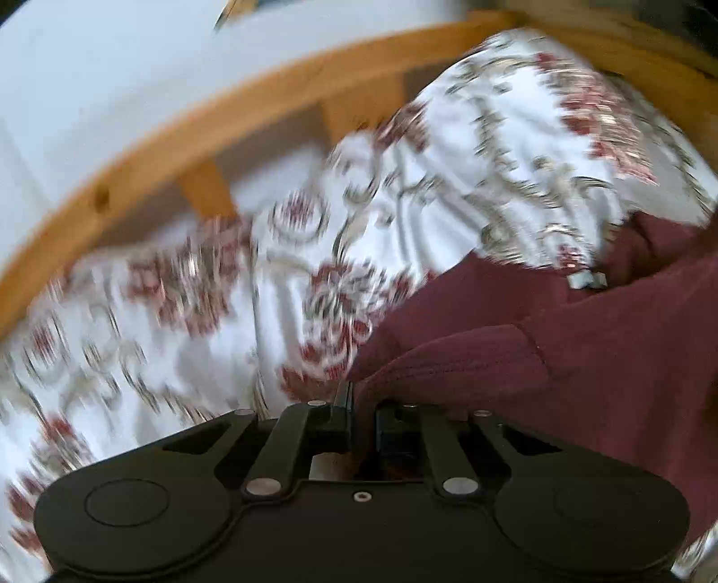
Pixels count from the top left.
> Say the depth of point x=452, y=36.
13.5 in.
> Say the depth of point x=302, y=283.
11.4 in.
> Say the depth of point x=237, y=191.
14.6 in.
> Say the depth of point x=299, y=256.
12.1 in.
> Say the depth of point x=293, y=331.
10.5 in.
